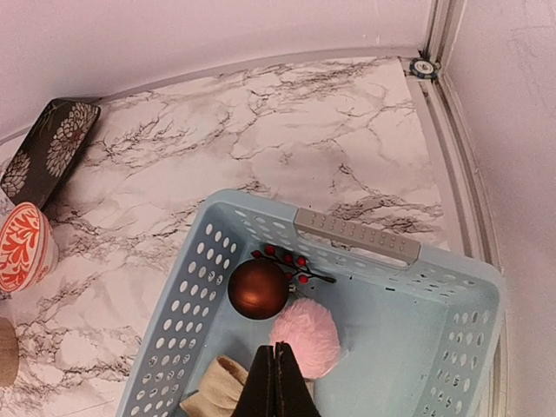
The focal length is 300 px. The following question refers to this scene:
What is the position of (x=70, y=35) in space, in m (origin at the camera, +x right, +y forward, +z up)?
(-0.291, 0.319, 0.249)

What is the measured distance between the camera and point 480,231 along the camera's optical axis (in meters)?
0.27

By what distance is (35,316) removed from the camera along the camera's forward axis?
0.962 ft

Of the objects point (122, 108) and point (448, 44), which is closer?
point (448, 44)

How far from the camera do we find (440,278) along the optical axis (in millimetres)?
173

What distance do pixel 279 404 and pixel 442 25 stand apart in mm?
426

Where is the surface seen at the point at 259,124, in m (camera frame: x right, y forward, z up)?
(-0.013, 0.326, 0.091)

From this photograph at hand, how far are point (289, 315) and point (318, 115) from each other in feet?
0.70

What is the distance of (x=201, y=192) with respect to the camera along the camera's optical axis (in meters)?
0.31

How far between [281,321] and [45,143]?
48.0 cm

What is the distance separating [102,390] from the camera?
24.3 cm

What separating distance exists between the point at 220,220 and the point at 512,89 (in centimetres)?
30.1

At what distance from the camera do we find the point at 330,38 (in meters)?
0.35

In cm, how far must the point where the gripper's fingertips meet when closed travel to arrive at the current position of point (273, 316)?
15.5

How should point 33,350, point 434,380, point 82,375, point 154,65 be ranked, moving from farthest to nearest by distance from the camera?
1. point 154,65
2. point 33,350
3. point 82,375
4. point 434,380

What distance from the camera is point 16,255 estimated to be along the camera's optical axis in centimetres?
30.0

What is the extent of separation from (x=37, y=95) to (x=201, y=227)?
1.636ft

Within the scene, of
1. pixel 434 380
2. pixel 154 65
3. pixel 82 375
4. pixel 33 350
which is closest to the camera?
pixel 434 380

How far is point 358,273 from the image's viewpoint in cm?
23.2

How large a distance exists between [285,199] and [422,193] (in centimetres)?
13.2

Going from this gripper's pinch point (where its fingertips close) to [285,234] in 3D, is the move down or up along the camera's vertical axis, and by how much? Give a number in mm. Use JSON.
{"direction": "up", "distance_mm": 32}

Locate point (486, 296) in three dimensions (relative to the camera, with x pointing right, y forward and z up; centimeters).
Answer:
(14.0, 15.4, -5.9)

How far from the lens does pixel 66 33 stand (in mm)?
313

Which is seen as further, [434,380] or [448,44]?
[448,44]

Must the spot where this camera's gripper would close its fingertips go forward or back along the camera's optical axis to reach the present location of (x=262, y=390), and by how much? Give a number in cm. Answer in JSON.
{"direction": "back", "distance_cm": 2.8}

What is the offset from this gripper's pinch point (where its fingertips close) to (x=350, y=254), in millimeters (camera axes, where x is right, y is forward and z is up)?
(54, 109, 19)

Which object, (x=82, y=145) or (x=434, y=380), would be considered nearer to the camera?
(x=434, y=380)
